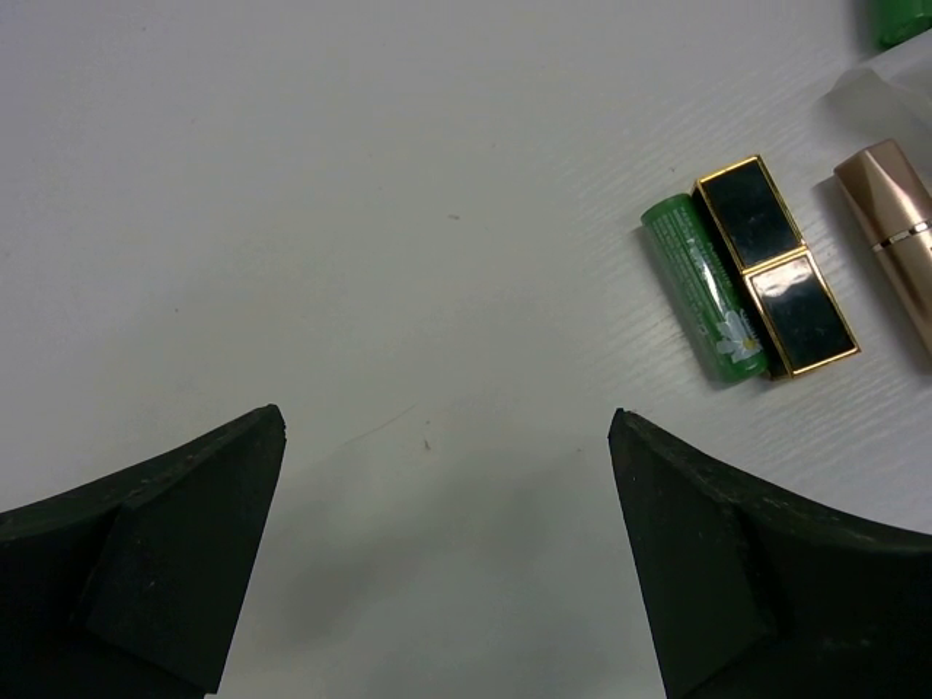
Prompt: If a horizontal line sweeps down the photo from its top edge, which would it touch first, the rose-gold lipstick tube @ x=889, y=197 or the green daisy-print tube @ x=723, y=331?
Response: the rose-gold lipstick tube

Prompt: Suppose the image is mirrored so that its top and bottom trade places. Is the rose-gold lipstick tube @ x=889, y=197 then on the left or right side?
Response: right

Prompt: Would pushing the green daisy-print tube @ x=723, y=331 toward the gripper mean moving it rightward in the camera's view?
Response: no

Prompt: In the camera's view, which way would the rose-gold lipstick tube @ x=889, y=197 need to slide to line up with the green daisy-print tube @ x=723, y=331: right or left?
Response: left

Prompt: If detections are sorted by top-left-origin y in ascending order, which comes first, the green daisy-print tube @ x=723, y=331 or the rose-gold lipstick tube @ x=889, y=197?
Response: the rose-gold lipstick tube

